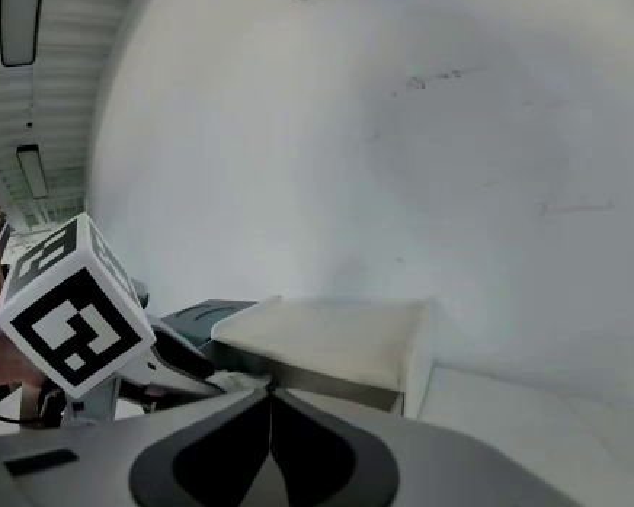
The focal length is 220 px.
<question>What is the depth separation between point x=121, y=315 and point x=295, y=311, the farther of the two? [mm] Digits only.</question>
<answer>220</answer>
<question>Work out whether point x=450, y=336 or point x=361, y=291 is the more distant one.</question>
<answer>point x=361, y=291</answer>
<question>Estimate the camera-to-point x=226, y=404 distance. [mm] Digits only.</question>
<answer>74</answer>
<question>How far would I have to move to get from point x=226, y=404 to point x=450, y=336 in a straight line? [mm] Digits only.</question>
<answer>254</answer>
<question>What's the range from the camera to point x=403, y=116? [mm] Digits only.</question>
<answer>227</answer>
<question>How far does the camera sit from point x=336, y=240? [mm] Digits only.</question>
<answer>297</answer>
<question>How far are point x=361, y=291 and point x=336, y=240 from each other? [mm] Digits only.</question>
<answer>74</answer>
